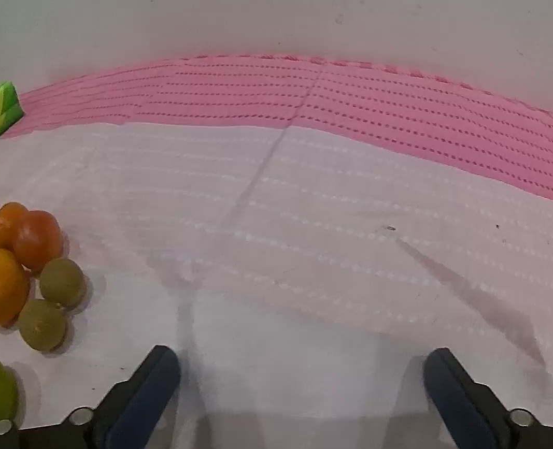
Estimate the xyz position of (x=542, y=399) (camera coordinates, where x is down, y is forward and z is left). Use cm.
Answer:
(7.2, 8.7, -11.5)

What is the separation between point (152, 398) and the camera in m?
0.084

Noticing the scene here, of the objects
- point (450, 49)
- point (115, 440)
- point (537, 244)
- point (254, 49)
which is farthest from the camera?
point (254, 49)

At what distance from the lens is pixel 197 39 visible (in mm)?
323

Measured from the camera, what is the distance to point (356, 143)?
0.655 feet

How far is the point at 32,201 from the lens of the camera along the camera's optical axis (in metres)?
0.192

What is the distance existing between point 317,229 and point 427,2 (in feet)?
0.871

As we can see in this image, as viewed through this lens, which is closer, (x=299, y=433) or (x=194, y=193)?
(x=299, y=433)

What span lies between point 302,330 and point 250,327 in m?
0.020

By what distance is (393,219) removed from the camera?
15.5 cm

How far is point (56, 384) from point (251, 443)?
0.092 metres

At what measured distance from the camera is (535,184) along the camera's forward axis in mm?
176

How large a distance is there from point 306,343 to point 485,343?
7.9cm

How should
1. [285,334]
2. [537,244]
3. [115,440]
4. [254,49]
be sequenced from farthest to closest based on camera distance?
[254,49] > [537,244] > [285,334] > [115,440]

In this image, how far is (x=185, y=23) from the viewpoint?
0.310 meters

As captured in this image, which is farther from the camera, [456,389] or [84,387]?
[84,387]

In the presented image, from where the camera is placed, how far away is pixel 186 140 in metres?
0.217

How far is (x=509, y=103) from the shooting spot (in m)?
0.247

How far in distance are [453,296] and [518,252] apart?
0.058m

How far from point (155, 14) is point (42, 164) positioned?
22.2cm

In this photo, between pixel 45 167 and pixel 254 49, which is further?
pixel 254 49

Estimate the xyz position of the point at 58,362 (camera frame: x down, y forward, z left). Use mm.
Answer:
(59, 113, 103)

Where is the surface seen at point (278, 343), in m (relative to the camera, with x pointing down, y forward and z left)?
(0.045, 0.117, 0.000)
